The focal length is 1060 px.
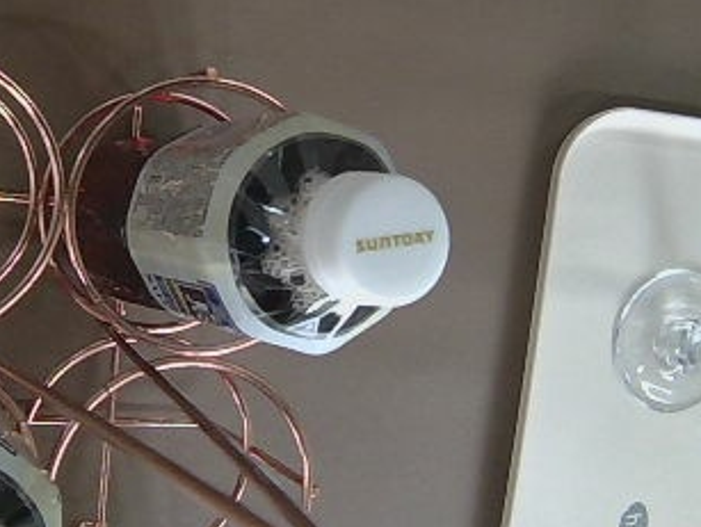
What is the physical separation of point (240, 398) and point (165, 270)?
16.4cm

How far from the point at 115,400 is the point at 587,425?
0.756 feet

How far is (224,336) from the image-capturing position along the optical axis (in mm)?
454

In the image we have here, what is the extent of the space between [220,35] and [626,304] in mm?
236

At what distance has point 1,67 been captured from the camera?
401mm

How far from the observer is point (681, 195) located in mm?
529

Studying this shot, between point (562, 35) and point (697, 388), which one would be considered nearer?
point (562, 35)

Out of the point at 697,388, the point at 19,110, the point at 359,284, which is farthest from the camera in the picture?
the point at 697,388

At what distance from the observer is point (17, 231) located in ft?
1.361

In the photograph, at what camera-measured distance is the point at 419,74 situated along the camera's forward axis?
1.538 feet

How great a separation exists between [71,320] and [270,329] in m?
0.185

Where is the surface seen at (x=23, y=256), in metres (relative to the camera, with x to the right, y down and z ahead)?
(-0.131, -0.002, 0.415)

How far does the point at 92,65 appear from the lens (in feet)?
1.360

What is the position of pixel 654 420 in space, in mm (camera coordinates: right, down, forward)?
(147, 77, 544)

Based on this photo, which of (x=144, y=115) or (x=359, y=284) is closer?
(x=359, y=284)

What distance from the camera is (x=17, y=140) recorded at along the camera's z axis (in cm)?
40.8

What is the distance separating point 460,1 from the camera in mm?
471

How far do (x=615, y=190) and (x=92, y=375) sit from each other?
25.7cm

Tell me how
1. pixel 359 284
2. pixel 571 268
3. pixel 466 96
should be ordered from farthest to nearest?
pixel 571 268 → pixel 466 96 → pixel 359 284

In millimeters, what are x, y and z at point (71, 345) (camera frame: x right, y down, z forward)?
(-114, 34, 430)

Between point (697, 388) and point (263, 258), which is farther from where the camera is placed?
point (697, 388)

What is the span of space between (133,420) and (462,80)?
20.6 centimetres

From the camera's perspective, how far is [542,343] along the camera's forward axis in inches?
19.88
